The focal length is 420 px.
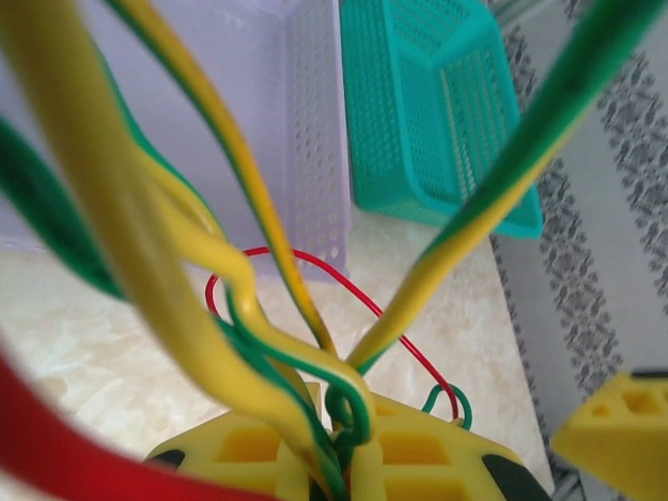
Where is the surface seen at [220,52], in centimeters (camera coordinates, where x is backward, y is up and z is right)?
(-40.4, 19.1, -10.9)

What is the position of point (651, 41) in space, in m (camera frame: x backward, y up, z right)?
(-0.556, 0.276, 0.419)

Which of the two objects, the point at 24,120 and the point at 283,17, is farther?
the point at 283,17

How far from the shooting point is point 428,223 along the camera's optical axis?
533 millimetres

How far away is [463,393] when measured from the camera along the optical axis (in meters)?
0.510

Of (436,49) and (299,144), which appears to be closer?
(299,144)

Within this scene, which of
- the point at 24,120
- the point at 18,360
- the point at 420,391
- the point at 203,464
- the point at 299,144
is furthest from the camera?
the point at 420,391

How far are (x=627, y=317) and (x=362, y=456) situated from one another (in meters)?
0.662

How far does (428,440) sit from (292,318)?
31.8cm

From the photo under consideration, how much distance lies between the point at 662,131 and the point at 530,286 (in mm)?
274

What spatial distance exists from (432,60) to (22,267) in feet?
1.990

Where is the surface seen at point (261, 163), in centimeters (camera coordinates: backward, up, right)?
(-40.1, 8.2, -6.9)

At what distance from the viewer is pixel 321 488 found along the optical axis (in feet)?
0.204

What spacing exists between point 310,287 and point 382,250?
117 millimetres

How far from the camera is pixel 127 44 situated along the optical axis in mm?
344

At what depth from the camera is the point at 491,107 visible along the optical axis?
59.1 cm

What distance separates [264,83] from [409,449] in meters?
0.423

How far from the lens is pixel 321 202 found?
367mm

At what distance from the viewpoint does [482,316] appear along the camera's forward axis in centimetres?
58.1

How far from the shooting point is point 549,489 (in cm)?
57.7

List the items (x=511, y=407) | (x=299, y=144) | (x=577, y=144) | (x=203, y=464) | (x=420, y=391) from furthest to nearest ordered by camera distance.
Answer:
(x=577, y=144) → (x=511, y=407) → (x=420, y=391) → (x=299, y=144) → (x=203, y=464)

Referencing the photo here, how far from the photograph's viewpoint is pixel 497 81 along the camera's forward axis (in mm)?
591

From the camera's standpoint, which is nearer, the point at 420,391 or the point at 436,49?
the point at 420,391
